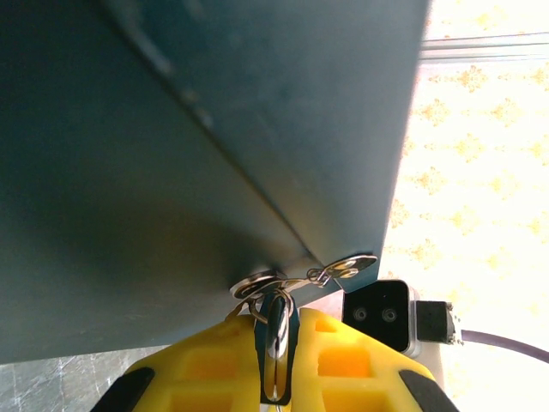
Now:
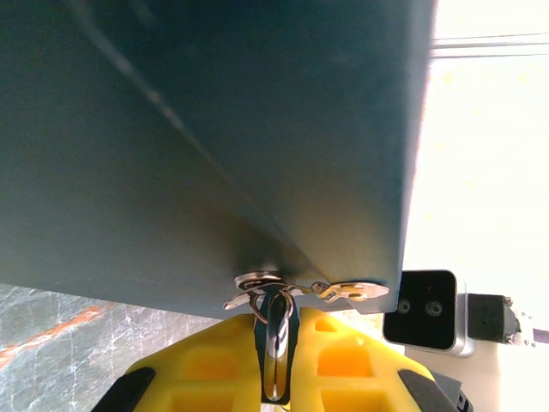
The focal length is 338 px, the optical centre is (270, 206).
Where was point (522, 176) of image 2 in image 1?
[470, 171]
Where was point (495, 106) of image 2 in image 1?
[443, 106]
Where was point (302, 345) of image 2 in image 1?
moved
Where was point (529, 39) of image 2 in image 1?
[468, 44]
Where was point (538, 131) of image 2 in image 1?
[481, 129]
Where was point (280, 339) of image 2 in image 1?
moved
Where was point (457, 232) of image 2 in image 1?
[414, 227]
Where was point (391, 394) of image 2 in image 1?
on the gripper
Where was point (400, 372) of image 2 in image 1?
on the gripper
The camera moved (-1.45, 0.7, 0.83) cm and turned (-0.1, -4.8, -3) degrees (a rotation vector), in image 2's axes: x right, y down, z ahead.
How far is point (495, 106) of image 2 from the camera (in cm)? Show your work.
Same point in image 1: (443, 106)
Lens distortion: small
Without the rotation = (443, 106) rotated by (0.1, 4.8, 3) degrees = (486, 111)
Disparity in x = 486 - 495 = -9 px, too small to triangulate
Depth ≈ 63.3 cm
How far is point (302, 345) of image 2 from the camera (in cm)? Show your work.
Same point in image 1: it moved, so can't triangulate
Depth ≈ 7.2 cm
